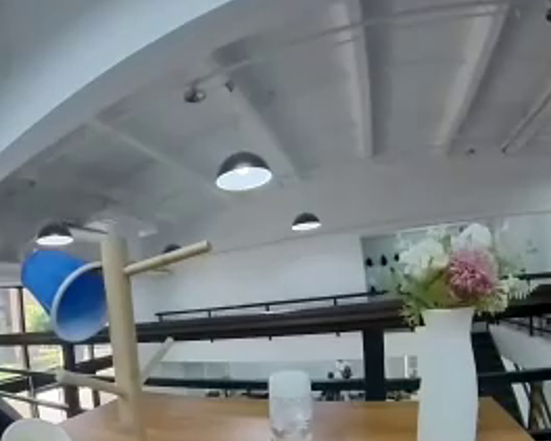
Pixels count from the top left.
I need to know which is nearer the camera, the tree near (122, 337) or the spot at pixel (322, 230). The tree near (122, 337)
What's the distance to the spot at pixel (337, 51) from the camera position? Approximately 3.62 meters
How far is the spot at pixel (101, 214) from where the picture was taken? Approximately 5.13 meters
